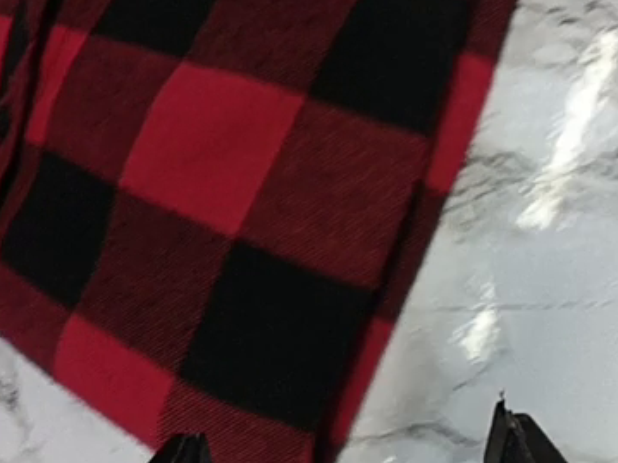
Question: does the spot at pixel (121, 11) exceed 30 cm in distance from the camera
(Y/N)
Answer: N

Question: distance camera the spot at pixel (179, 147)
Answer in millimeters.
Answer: 175 mm, roughly.

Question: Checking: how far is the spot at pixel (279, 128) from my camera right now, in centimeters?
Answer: Roughly 16.5 cm.

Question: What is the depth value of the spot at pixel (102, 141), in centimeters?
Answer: About 18.6 cm.

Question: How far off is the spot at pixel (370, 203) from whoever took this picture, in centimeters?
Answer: I'd say 15.7 cm.

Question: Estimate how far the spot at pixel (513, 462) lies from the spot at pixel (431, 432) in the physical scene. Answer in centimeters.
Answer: I get 7.4 cm.

